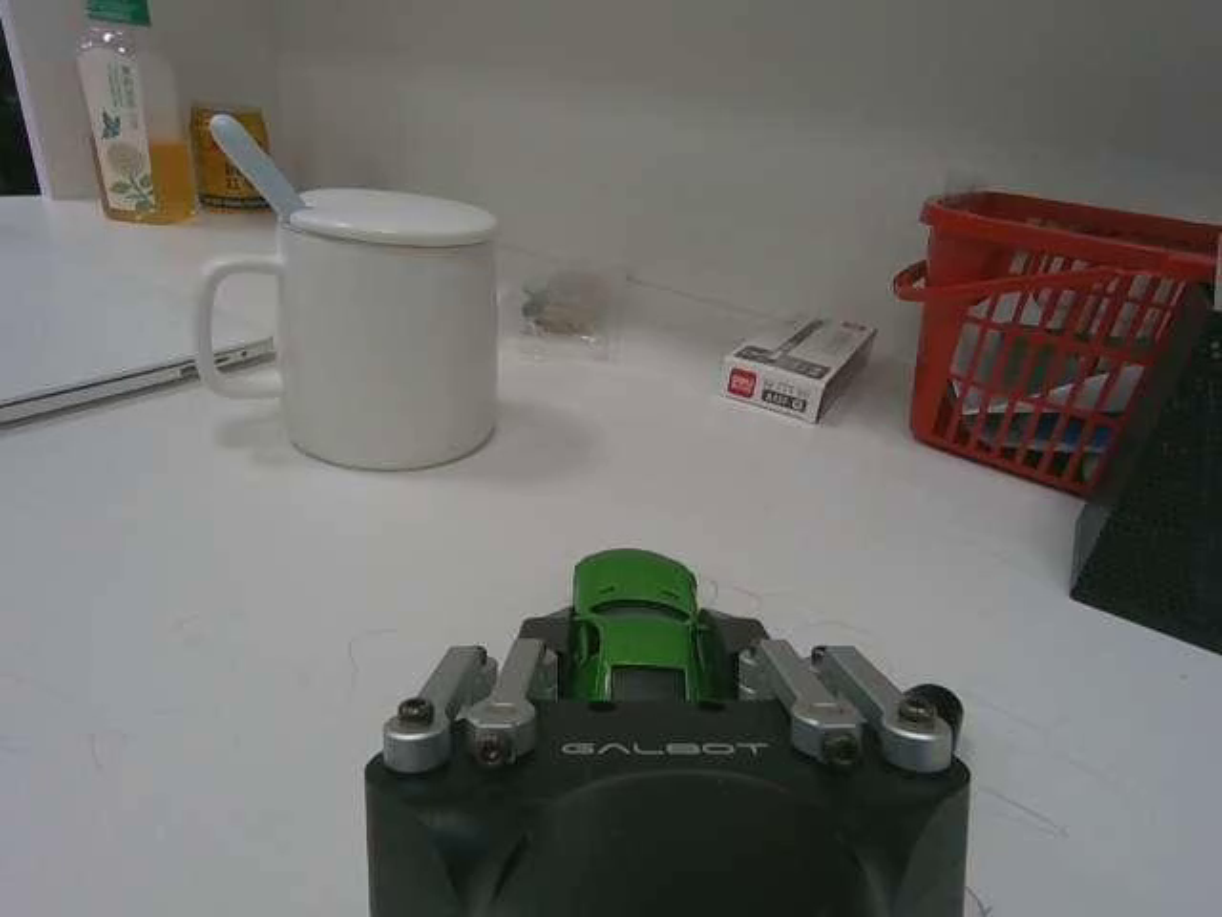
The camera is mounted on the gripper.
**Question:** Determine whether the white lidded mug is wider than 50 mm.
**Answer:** Yep.

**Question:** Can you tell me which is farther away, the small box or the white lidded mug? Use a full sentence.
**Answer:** Between the small box and the white lidded mug, the object deeper in the scene is the small box.

